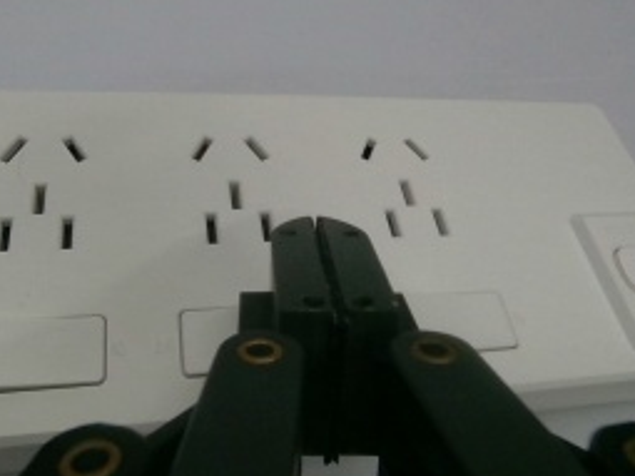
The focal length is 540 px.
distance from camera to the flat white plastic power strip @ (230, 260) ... 11.6 cm
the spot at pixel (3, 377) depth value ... 9.1 cm
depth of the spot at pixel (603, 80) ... 23.0 cm
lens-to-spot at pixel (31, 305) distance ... 10.0 cm
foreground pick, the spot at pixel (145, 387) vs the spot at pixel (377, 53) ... The spot at pixel (145, 387)
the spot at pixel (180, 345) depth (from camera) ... 10.3 cm
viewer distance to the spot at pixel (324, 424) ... 8.1 cm
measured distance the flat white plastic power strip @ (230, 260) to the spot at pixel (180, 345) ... 2.2 cm
